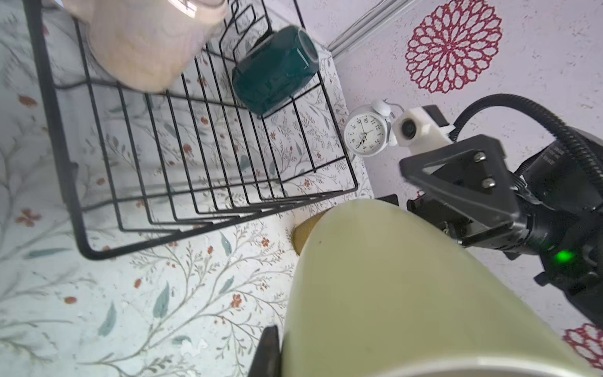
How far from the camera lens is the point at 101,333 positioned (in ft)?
0.697

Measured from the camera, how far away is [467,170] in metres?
0.209

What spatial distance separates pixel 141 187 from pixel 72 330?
5.04 inches

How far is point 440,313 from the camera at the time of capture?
2.41 inches

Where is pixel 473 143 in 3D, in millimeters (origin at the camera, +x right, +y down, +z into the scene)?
(133, -32, 208)

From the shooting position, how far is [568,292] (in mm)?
247

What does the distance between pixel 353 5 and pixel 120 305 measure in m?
0.806

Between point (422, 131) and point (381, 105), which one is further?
point (381, 105)

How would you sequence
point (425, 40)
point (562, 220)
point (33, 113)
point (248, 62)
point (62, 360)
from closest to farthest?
point (62, 360)
point (33, 113)
point (562, 220)
point (248, 62)
point (425, 40)

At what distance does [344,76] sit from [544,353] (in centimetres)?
88.7

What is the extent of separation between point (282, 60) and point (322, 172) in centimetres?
26.1

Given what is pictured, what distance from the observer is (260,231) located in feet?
1.240

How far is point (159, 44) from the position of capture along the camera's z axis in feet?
0.737

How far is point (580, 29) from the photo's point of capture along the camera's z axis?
54.0 cm

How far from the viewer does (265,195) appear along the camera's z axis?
407 millimetres

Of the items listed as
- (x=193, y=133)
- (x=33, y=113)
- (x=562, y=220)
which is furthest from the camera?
(x=193, y=133)

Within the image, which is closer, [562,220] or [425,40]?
[562,220]

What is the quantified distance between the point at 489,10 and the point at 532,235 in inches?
23.96

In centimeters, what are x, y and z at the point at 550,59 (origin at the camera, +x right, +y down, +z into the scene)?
(51.8, -25.1, 56.7)

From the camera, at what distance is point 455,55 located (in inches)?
26.27

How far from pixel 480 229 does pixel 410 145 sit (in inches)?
4.30

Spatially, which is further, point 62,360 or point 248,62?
point 248,62

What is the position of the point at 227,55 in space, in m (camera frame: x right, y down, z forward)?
(-0.126, -0.207, 0.434)
